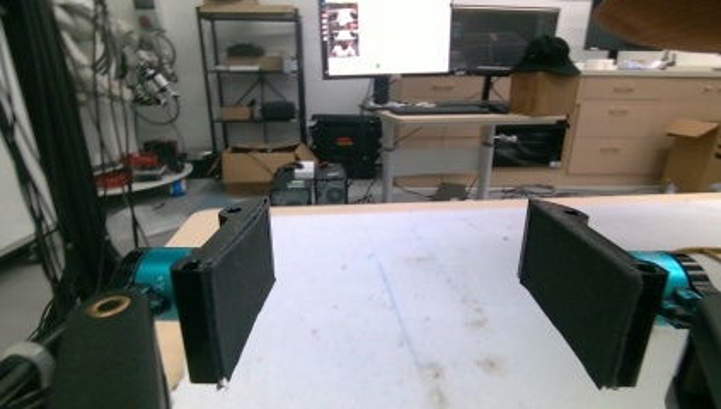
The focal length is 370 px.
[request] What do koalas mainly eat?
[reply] Eucalyptus leaves
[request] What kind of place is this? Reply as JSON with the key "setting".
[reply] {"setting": "robotics lab or workshop"}
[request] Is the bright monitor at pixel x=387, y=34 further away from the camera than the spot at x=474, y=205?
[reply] Yes
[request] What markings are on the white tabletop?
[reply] It has a faint blue line and some brownish smudges.
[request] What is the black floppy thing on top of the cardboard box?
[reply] It looks like a black hat with a brim.
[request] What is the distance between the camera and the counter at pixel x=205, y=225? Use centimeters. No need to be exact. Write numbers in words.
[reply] Forty-six centimetres
